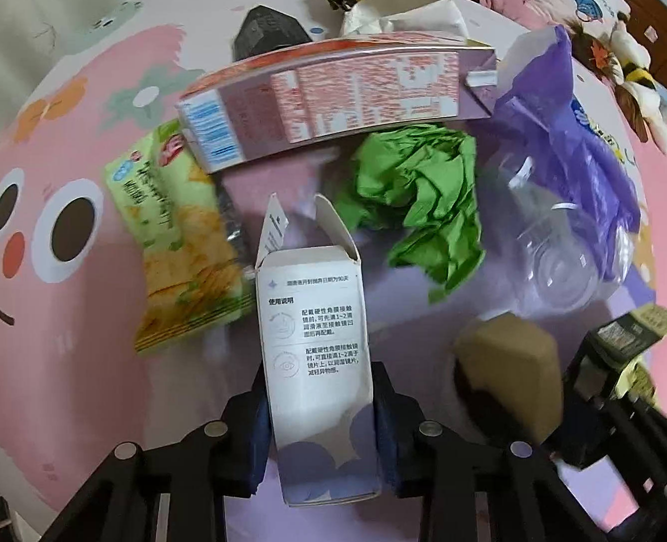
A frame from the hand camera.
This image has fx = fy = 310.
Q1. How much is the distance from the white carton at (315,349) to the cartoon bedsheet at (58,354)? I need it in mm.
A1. 153

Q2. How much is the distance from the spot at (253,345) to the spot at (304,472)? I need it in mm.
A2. 60

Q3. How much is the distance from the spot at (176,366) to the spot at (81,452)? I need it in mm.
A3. 87

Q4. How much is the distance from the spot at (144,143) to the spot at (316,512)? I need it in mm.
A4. 211

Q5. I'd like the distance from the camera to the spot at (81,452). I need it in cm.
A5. 10.5

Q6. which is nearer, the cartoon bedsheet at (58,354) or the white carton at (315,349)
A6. white carton

